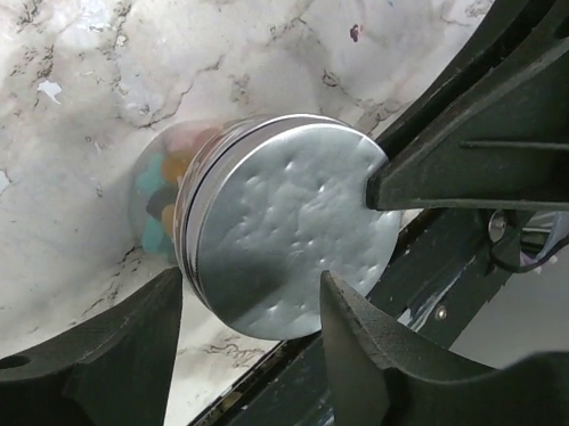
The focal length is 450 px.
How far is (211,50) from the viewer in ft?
0.682

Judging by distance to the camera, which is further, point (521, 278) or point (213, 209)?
point (521, 278)

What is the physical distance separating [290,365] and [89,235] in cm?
15.3

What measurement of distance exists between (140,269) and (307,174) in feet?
0.324

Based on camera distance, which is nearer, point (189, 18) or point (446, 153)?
point (446, 153)

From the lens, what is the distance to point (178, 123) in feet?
0.666

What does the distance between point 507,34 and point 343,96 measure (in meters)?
0.113

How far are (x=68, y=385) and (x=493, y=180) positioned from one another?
15.3cm

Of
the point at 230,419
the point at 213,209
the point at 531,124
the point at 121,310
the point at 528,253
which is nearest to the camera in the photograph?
the point at 121,310

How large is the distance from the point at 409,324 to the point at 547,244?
19.4cm

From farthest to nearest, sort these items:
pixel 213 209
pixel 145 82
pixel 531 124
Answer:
1. pixel 145 82
2. pixel 531 124
3. pixel 213 209

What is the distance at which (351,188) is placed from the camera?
6.26 inches

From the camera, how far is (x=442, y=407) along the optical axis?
0.152 ft

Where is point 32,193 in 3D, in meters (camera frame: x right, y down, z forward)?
(-0.097, -0.008, 0.169)

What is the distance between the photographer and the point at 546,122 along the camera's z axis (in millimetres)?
160

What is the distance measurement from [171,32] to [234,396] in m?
0.195

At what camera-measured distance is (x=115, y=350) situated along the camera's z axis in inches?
3.27

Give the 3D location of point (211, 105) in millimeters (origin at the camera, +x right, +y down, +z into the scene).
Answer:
(-35, -51, 212)

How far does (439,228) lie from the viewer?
14.11 inches

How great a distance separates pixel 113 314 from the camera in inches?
3.95

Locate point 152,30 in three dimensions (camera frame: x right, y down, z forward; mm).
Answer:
(-56, -78, 189)

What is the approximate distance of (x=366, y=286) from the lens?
0.582 ft

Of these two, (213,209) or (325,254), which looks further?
(325,254)
